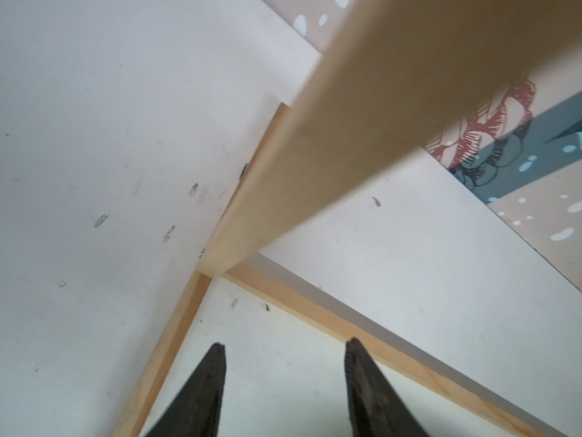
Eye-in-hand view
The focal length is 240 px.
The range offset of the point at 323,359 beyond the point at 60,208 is 4.9 cm.
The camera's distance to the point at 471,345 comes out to 26.7 cm.
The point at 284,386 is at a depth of 17.4 cm.
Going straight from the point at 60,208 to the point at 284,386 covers 18.1 cm.
